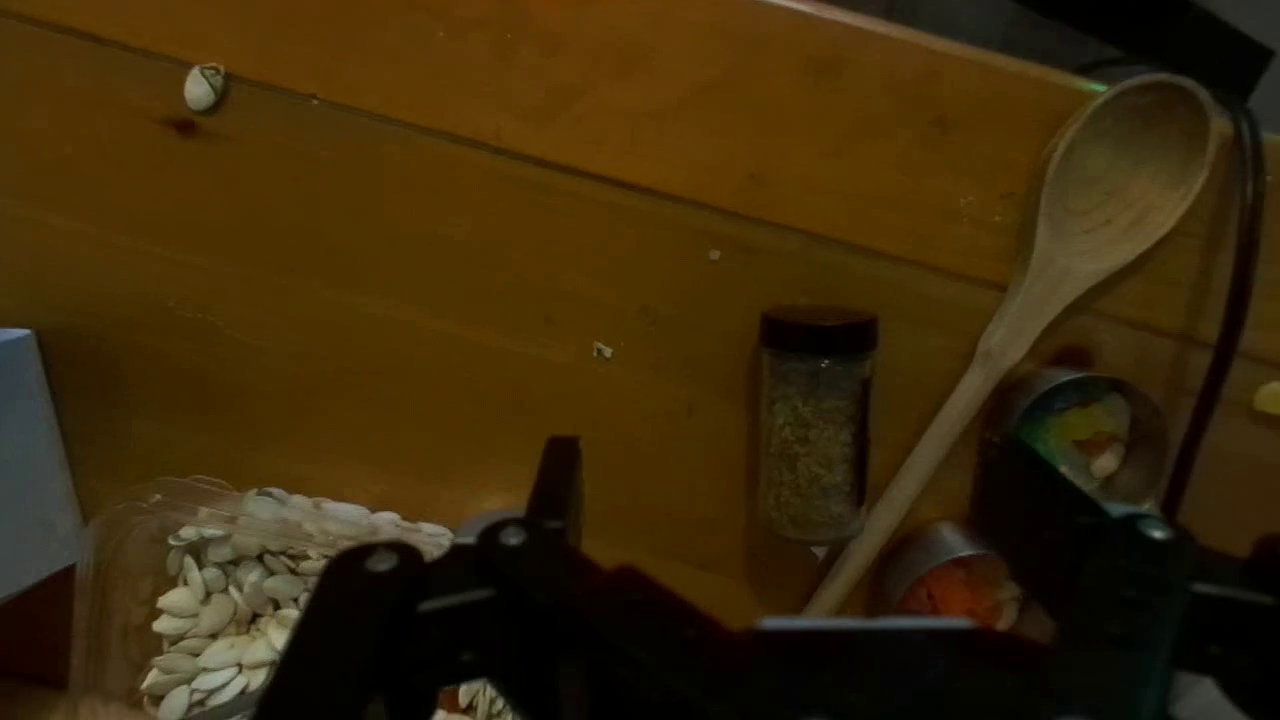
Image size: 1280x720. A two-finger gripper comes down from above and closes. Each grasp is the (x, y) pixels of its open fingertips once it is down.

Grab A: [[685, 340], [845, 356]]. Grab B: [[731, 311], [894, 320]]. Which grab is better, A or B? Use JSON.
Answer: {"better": "B", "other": "finger_hits_object"}

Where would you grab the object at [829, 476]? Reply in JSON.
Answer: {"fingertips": [[732, 417], [887, 419]]}

